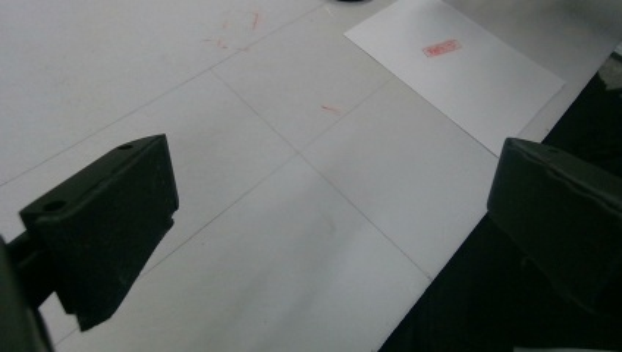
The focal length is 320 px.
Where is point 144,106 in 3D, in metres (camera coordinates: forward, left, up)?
(0.206, 0.108, 0.045)

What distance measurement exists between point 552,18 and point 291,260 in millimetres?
324

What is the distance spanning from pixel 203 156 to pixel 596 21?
371 mm

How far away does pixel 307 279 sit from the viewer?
0.551ft

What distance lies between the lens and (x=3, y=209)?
6.60 inches

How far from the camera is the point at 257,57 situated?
234mm

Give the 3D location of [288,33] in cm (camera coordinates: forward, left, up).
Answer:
(24.9, 1.8, 11.2)

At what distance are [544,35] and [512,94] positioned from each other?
88 mm

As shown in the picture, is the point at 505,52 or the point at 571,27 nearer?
the point at 505,52

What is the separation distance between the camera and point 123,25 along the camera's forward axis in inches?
9.28

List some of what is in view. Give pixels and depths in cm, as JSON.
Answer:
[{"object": "red imprint", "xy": [442, 49], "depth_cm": 25.8}]

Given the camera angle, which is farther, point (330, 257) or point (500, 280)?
point (500, 280)

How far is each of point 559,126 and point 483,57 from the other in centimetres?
8.0

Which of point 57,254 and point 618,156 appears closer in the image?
point 57,254

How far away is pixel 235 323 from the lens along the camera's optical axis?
0.509 feet

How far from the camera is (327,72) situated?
235 millimetres

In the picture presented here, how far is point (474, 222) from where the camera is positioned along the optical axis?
192mm

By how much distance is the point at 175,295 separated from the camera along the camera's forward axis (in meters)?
0.158
